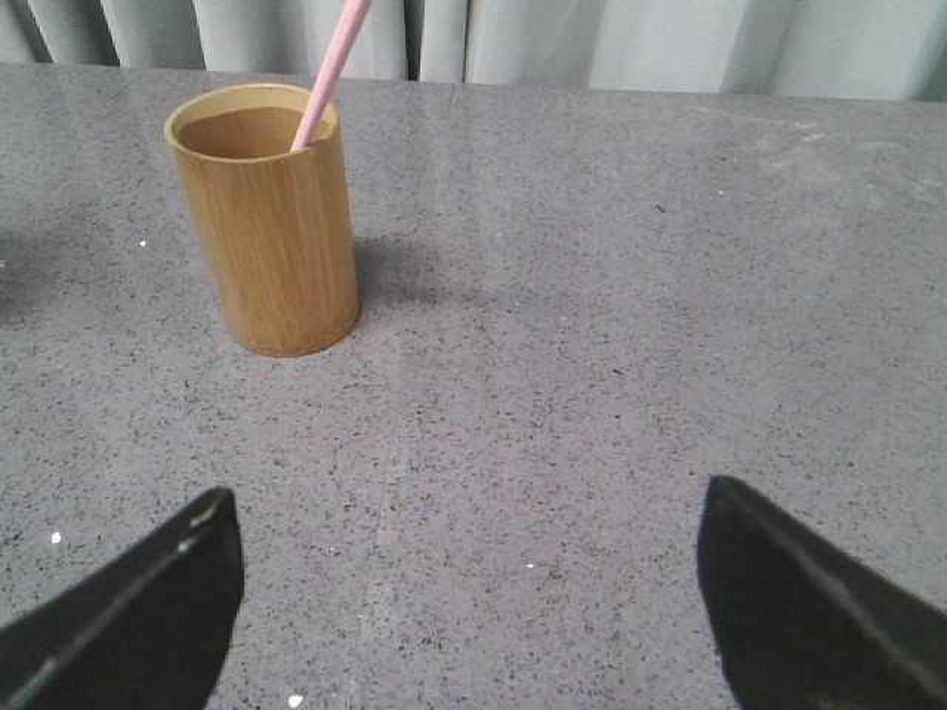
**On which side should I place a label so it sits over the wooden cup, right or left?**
left

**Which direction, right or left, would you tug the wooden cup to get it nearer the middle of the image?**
right

